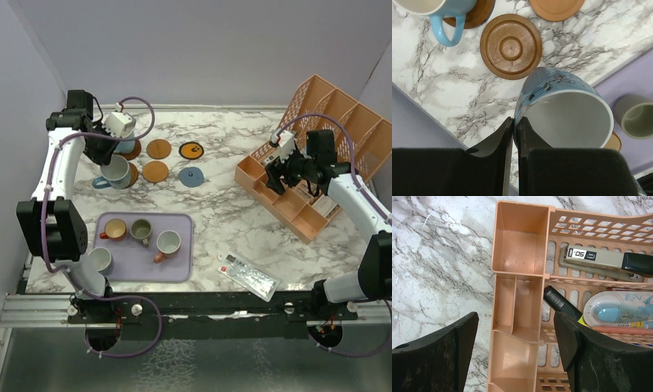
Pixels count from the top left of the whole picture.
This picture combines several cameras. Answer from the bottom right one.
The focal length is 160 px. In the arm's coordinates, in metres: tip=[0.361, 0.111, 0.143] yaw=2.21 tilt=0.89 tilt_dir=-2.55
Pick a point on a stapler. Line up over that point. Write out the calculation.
Stapler: pixel (604, 259)
Going straight down, the gripper lands at: (514, 308)
Offset right in the image ≈ 0.132 m
Offset up in the image ≈ 0.071 m
Image right, in the arm's axes = (cos(yaw), sin(yaw)) = (cos(2.21), sin(2.21)) = (-0.597, 0.803)
Image up, in the arm's axes = (-sin(yaw), cos(yaw)) = (-0.803, -0.597)
Move = offset right · image right + offset up · image up = 0.132 · (-0.597, 0.803) + 0.071 · (-0.803, -0.597) = (-0.136, 0.064) m
New position = tip + move = (0.361, 0.111) + (-0.136, 0.064) = (0.225, 0.175) m
Length of the move = √((-0.136)² + 0.064²) = 0.150 m
Lined up already (within 0.02 m)? 0.150 ≥ 0.02, so no
